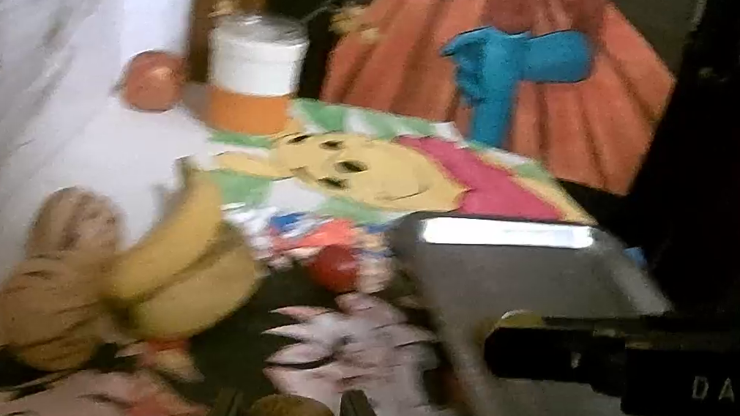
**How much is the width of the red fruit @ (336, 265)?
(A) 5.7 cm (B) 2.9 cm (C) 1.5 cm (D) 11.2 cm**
(B) 2.9 cm

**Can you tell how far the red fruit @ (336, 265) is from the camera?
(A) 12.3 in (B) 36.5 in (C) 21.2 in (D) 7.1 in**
(A) 12.3 in

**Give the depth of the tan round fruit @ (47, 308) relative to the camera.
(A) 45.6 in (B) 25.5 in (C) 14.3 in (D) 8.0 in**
(D) 8.0 in

